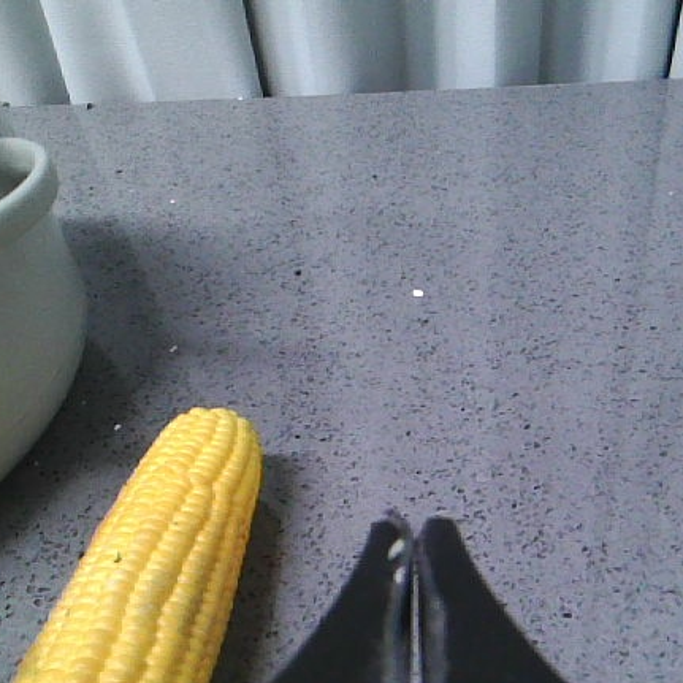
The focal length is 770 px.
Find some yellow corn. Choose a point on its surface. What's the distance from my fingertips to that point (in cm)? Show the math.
Where the fingertips would meet: at (416, 574), depth ≈ 11.7 cm
Yellow corn: at (111, 680), depth ≈ 19.4 cm
Ahead = object depth − fingertip depth = 19.4 − 11.7 = 7.7 cm
Right of the fingertips ≈ -7.5 cm
Down from the fingertips ≈ 4.7 cm
Distance = √(ahead² + right² + down²) = √(7.7² + (-7.5)² + 4.7²) = 11.7 cm
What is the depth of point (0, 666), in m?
0.250
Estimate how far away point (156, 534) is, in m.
0.227
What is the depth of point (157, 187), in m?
0.490
